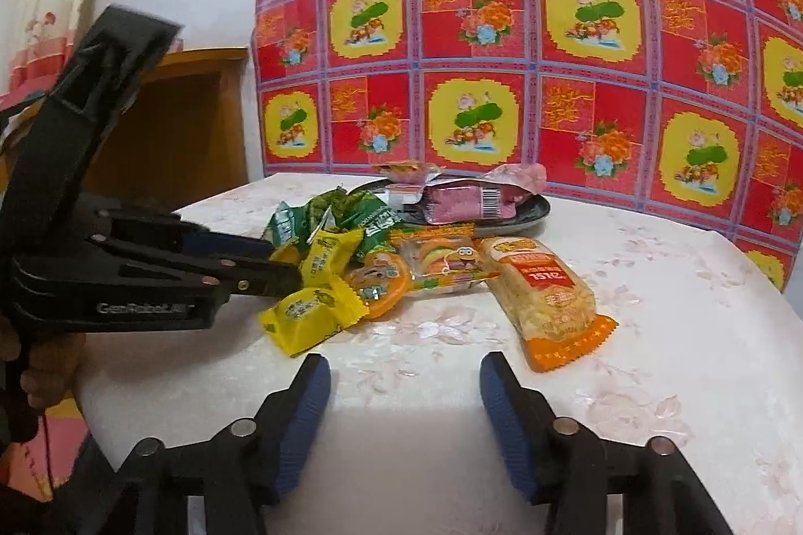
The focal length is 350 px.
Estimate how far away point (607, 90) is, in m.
0.306
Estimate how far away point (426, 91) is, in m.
0.399
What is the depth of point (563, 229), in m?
0.273
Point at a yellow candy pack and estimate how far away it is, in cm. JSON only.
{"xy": [307, 316], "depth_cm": 14.3}
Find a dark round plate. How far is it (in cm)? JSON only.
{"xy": [485, 227], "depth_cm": 21.8}
